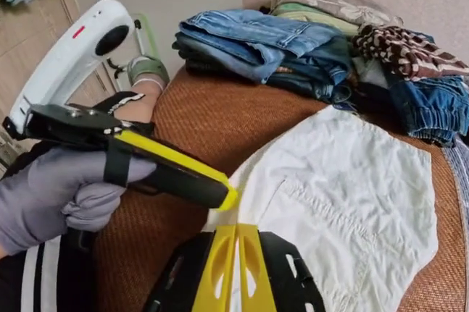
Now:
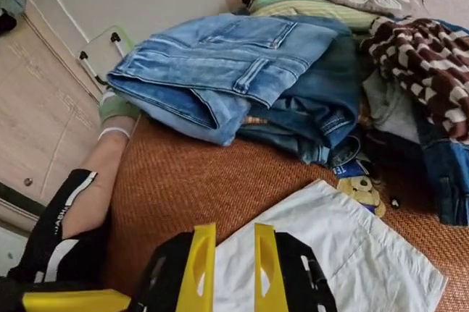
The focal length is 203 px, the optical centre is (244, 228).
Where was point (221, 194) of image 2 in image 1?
[259, 108]
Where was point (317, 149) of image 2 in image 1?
[325, 86]
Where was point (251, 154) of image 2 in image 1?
[277, 92]
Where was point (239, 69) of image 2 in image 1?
[279, 36]
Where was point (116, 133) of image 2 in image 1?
[151, 82]
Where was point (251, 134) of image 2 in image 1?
[278, 80]
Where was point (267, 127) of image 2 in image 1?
[291, 74]
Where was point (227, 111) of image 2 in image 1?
[272, 55]
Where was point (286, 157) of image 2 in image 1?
[301, 96]
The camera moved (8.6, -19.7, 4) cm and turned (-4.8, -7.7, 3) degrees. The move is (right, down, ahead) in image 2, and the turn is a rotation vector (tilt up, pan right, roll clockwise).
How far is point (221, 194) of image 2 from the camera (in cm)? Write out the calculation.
Same point in image 1: (259, 108)
Lens distortion: too large to triangulate
Depth ~ 25.9 cm
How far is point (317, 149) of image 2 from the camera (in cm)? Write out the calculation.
Same point in image 1: (325, 86)
Lens distortion: too large to triangulate
Depth ~ 21.5 cm
